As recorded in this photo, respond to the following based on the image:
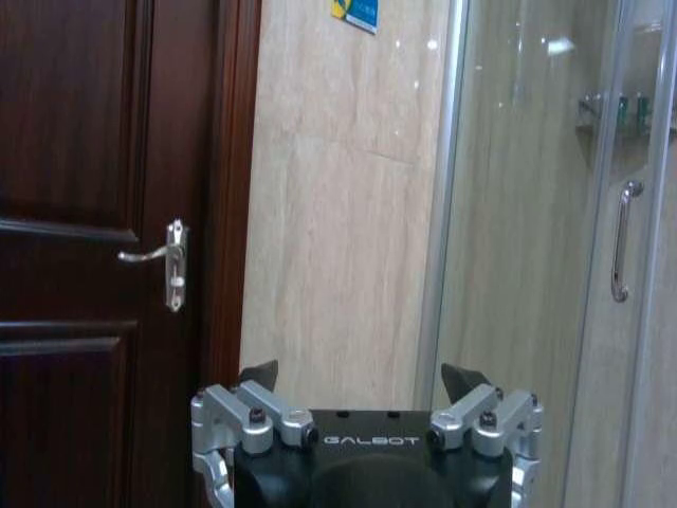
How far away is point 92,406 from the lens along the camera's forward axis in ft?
2.251

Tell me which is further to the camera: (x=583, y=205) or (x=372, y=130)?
(x=372, y=130)

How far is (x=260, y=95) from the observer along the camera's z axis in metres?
0.703

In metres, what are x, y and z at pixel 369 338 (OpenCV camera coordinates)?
(0.062, 0.151, 0.850)

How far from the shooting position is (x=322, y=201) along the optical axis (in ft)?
2.539

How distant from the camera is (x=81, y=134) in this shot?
64.7 cm

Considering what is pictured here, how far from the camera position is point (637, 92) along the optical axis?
1.870ft

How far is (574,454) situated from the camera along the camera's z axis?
0.610 meters

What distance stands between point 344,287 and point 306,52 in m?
0.400

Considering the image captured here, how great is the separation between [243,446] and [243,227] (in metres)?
0.593

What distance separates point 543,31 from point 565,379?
1.765 feet

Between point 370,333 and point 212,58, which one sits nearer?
point 212,58

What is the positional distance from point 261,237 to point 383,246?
0.303 meters

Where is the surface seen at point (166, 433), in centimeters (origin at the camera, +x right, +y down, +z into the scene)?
(-39.1, 29.0, 74.5)

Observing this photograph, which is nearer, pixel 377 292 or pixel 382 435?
pixel 382 435

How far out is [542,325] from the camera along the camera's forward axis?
0.679m

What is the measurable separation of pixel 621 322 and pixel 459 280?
0.337m

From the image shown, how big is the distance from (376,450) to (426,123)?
2.840 feet

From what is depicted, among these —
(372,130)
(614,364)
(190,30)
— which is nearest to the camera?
(614,364)

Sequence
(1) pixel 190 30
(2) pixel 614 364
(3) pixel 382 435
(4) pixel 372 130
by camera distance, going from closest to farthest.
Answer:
(3) pixel 382 435 → (2) pixel 614 364 → (1) pixel 190 30 → (4) pixel 372 130

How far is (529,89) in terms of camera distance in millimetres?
743

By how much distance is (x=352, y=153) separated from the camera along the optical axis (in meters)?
0.803

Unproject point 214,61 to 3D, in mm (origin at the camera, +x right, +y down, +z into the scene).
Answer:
(-273, -305, 713)
